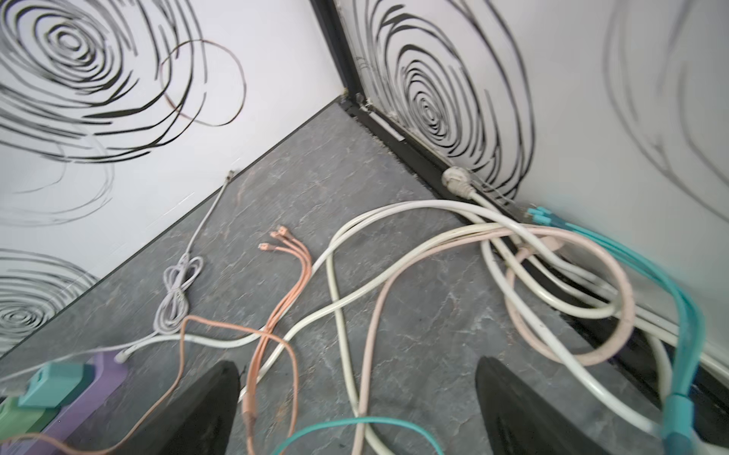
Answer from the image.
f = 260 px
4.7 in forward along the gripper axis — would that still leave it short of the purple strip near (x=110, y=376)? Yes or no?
yes

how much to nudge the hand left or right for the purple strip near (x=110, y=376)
312 mm left

